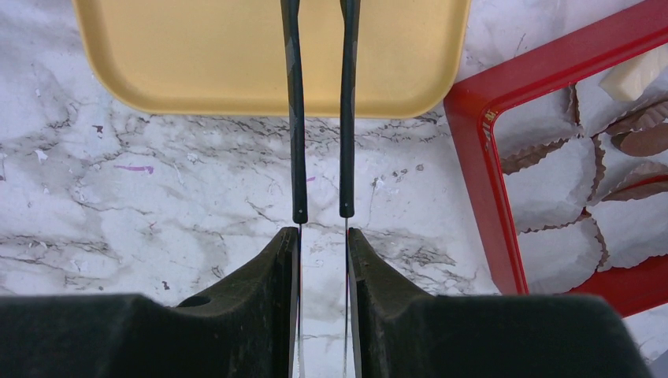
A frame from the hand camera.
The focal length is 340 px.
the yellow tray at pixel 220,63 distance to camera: 8.3 in
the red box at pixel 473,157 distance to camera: 8.6 in
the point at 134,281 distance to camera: 11.2 in
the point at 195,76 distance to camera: 8.4 in
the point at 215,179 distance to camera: 9.8 in
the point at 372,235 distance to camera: 11.0 in
